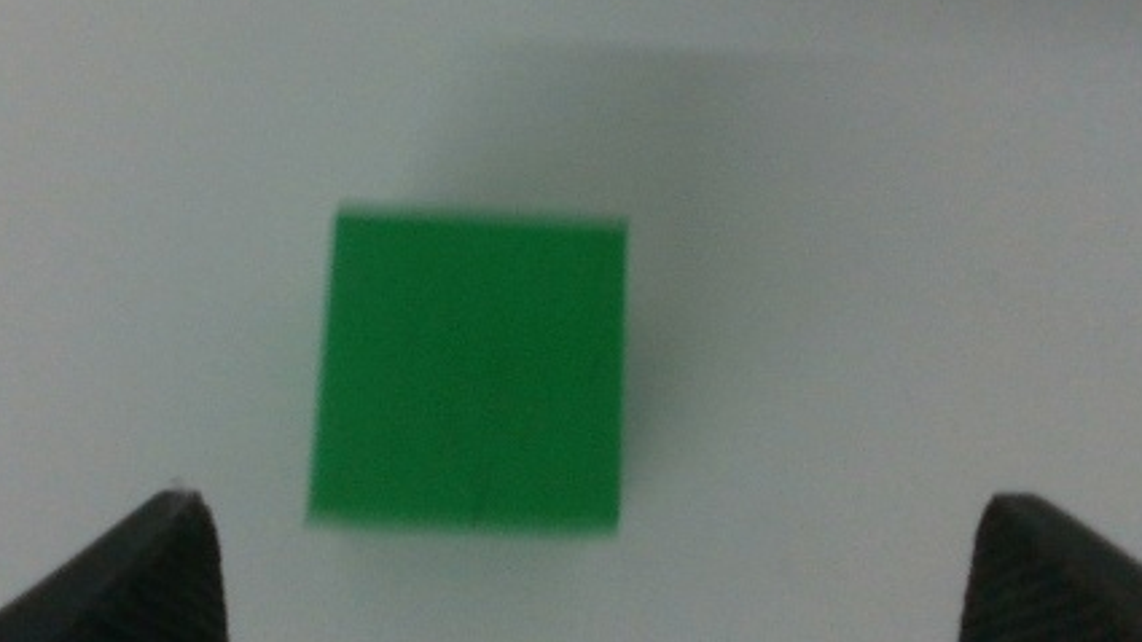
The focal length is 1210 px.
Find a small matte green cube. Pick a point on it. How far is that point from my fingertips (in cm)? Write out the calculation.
Where the fingertips would meet: pixel (592, 590), depth ≈ 11.9 cm
Small matte green cube: pixel (474, 366), depth ≈ 20.3 cm
Ahead = object depth − fingertip depth = 20.3 − 11.9 = 8.4 cm
Right of the fingertips ≈ -1.5 cm
Down from the fingertips ≈ -1.5 cm
Straight-line distance = √(ahead² + right² + down²) = √(8.4² + (-1.5)² + (-1.5)²) = 8.7 cm
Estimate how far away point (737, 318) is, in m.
0.253
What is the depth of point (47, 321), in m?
0.241
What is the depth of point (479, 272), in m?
0.206
